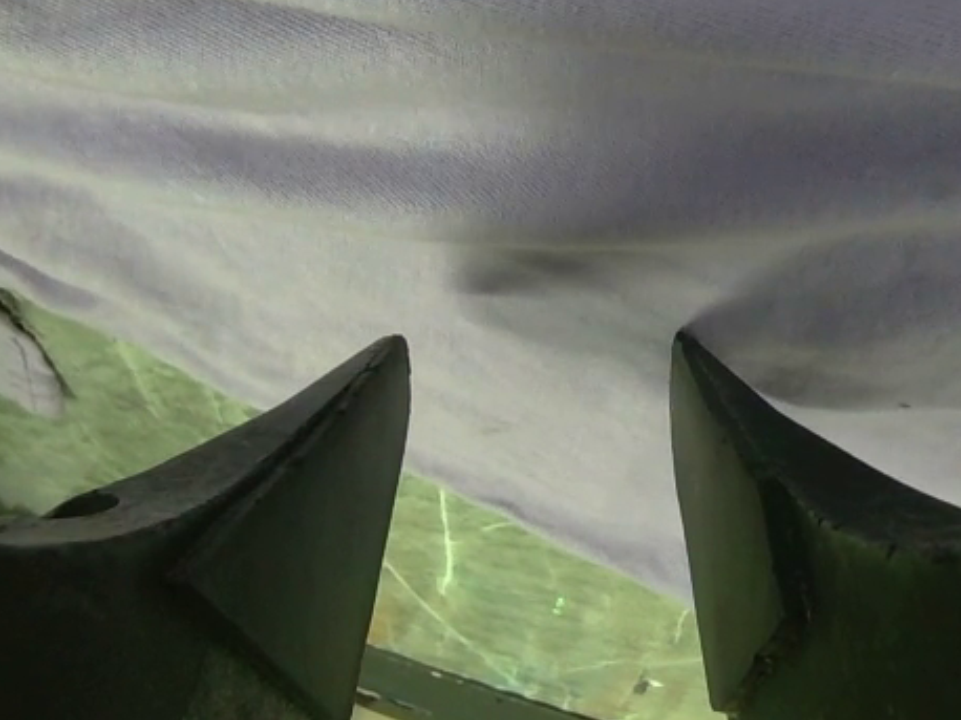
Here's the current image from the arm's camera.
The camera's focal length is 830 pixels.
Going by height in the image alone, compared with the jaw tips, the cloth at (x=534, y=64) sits higher.
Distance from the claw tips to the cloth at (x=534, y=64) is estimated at 5.6 centimetres.
